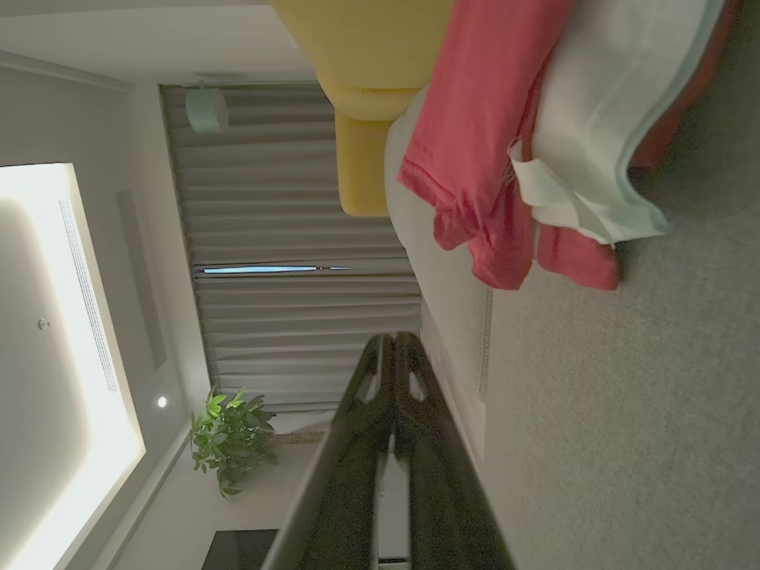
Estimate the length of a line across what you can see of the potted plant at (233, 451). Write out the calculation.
Actual size ~ 74.3 cm
Endpoints: (229, 400), (237, 493)
Size in pixels = sqrt((237 - 229)**2 + (493 - 400)**2) = 93 px
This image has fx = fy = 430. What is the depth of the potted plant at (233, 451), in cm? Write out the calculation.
Distance = focal length * actual size / size in pixels = 430 * 74.3 / 93 = 343.5 cm
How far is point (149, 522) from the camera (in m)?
3.110
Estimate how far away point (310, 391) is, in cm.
429.7
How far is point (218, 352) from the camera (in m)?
4.128
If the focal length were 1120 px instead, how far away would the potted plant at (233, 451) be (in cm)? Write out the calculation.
Distance = focal length * actual size / size in pixels = 1120 * 74.3 / 93 = 894.8 cm
